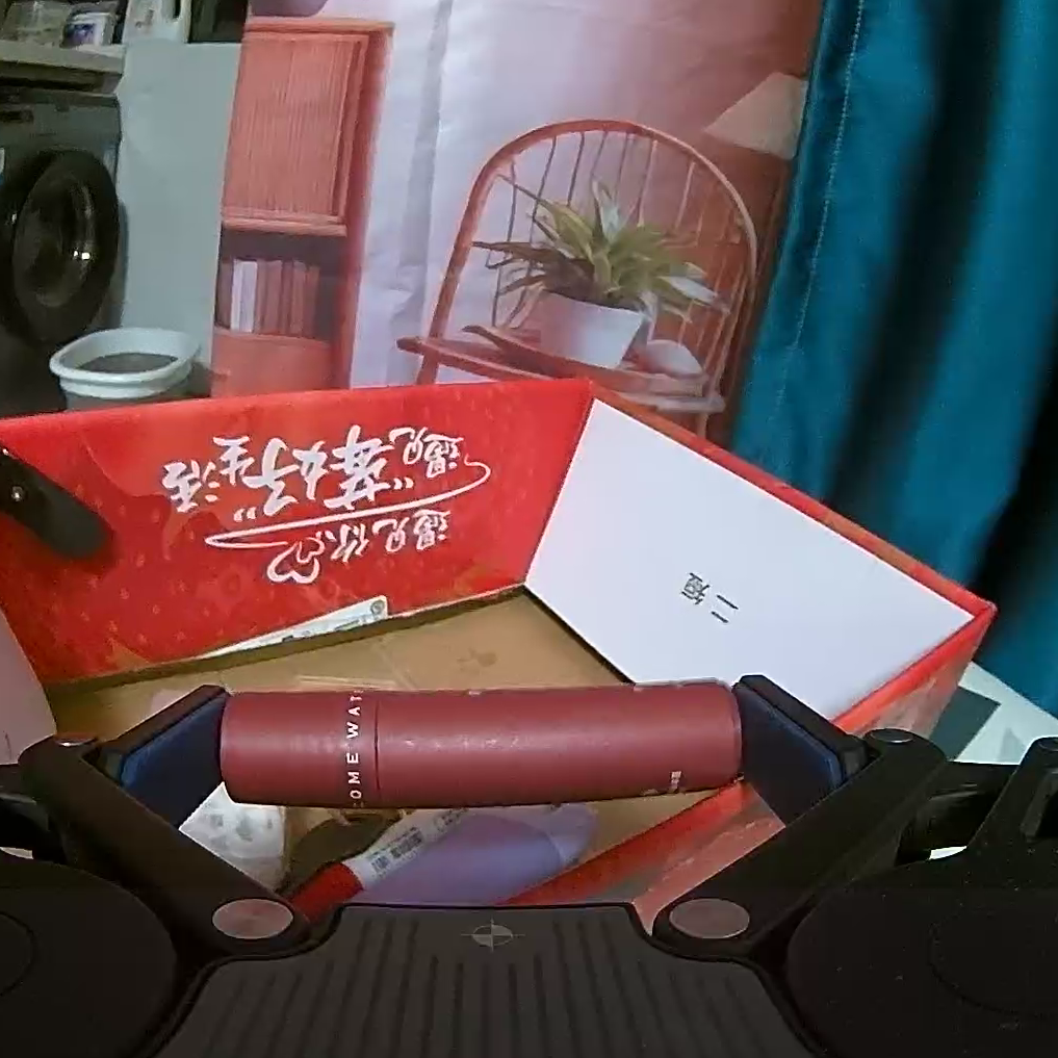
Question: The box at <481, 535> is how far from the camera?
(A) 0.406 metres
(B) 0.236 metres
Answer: A

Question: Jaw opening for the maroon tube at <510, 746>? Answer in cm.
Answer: 1.9 centimetres

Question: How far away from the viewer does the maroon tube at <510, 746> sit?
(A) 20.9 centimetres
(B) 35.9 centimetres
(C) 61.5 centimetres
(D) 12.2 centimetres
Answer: D

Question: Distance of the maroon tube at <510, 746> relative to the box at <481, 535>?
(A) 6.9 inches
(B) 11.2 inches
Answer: B

